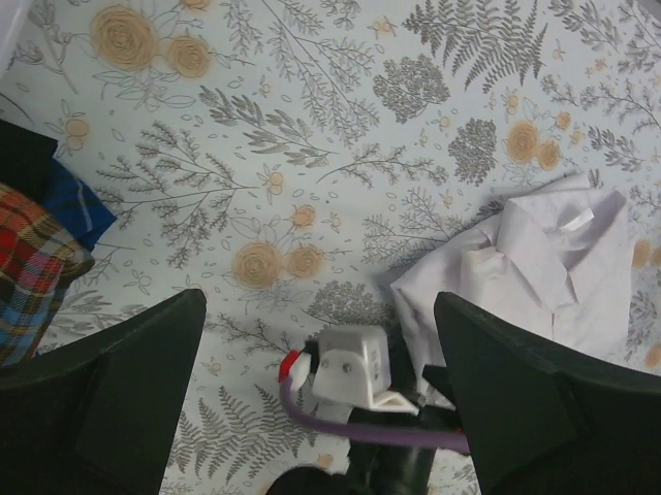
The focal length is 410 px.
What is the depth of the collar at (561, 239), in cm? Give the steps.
True size ≈ 11.7 cm
Edges: (561, 190), (561, 304)
Apparent size = 304 - 190 = 114 px
Distance = focal length * true size / apparent size = 410 * 11.7 / 114 = 42.1 cm
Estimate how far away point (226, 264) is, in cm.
32.1
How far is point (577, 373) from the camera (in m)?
0.074
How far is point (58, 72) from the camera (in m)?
0.252
